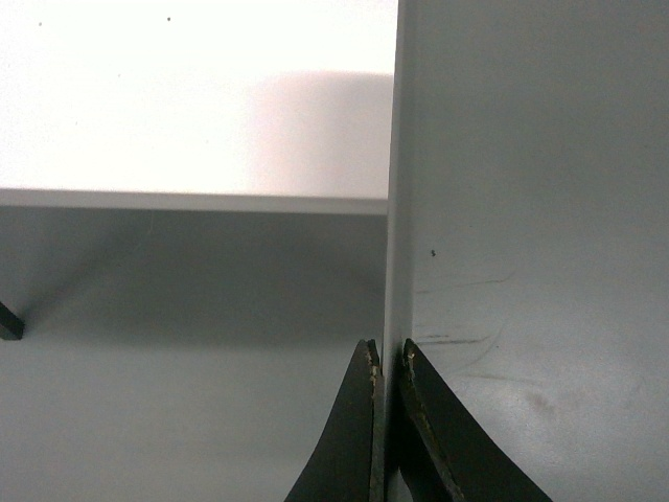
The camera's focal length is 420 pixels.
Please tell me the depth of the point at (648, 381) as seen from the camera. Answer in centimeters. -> I'd say 11.3 centimeters.
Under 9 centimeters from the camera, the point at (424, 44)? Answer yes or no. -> no
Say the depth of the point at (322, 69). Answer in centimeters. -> About 26.8 centimeters from the camera.
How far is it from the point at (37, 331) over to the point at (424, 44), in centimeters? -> roughly 107.2 centimeters
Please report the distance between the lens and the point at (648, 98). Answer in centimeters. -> Close to 13.5 centimeters.
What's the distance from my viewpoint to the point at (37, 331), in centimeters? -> It's roughly 91.4 centimeters from the lens.
